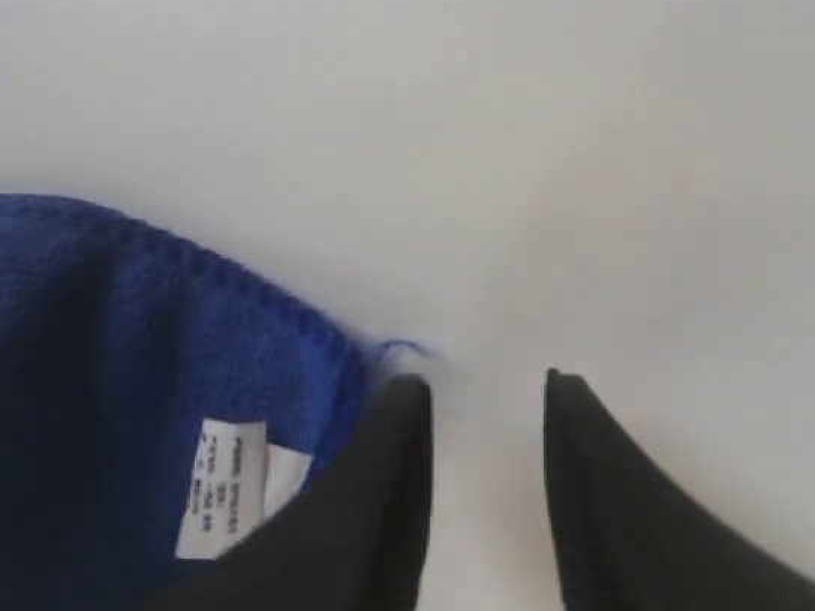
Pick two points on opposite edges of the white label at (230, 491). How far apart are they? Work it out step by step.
Real size ≈ 1.5 cm
Edges: (191, 483), (263, 499)
Size in the image = √((263 − 191)² + (499 − 483)²) = 74 px
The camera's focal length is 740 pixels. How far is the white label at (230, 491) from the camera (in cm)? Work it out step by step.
Depth = focal length × real size ÷ size in the image = 740 × 1.5 ÷ 74 = 15.0 cm
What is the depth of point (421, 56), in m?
0.152
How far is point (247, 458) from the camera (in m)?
0.145
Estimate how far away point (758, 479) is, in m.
0.145
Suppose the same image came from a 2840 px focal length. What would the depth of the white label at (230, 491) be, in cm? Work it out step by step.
Depth = focal length × real size ÷ size in the image = 2840 × 1.5 ÷ 74 = 57.6 cm
